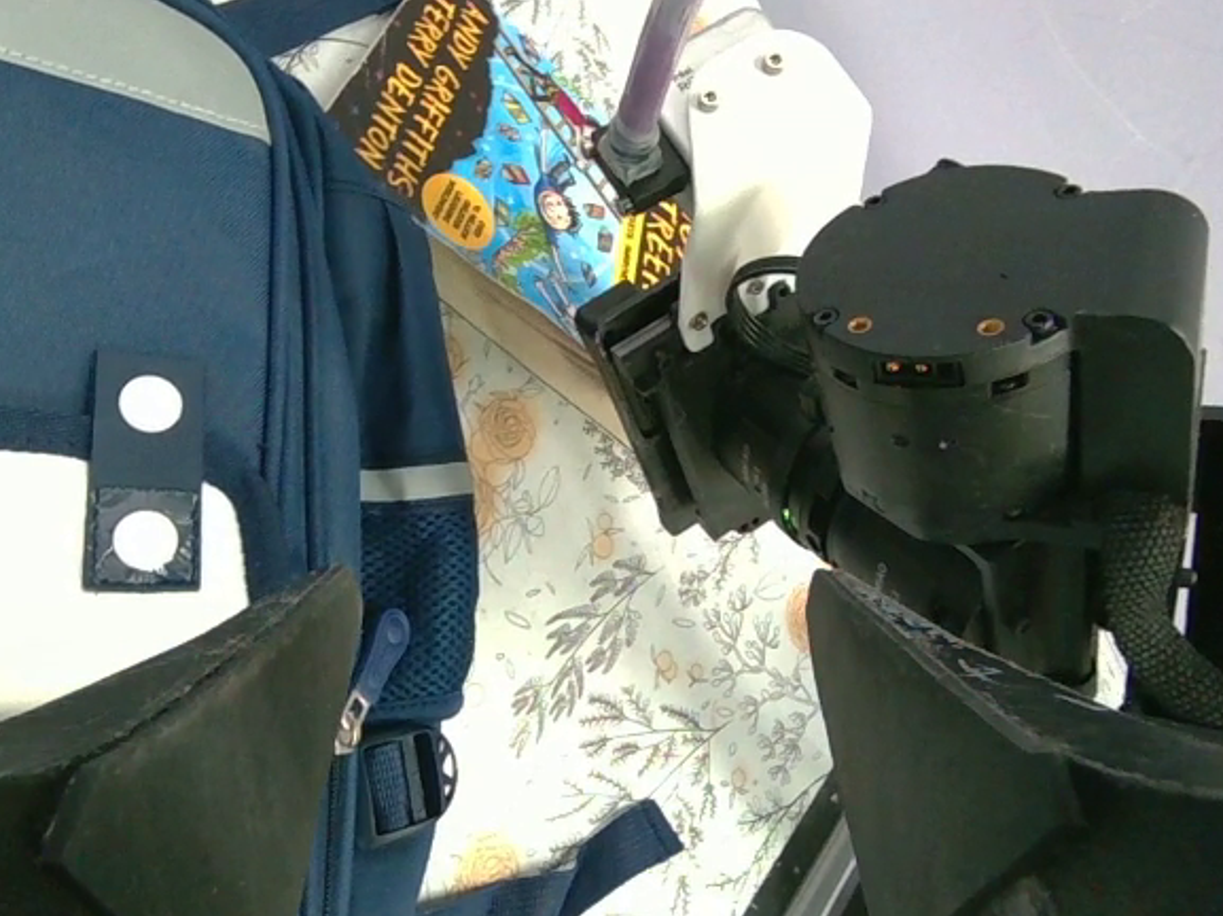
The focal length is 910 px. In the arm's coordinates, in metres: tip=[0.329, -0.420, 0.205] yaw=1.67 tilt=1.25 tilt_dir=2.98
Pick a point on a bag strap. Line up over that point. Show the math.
Bag strap: at (289, 26)
Spot straight below the gripper: (301, 647)
Gap right in the image ≈ -0.003 m
Gap up in the image ≈ 0.242 m
Image right, in the arm's axes = (cos(yaw), sin(yaw)) = (cos(1.67), sin(1.67)) = (-0.099, 0.995)
Image up, in the arm's axes = (-sin(yaw), cos(yaw)) = (-0.995, -0.099)
Move = gap right × image right + gap up × image up = -0.003 × (-0.099, 0.995) + 0.242 × (-0.995, -0.099) = (-0.240, -0.027) m
New position = tip + move = (0.329, -0.420) + (-0.240, -0.027) = (0.089, -0.447) m
Distance to move = √((-0.240)² + (-0.027)²) = 0.242 m
Lined up already (within 0.02 m)? 0.242 ≥ 0.02, so no
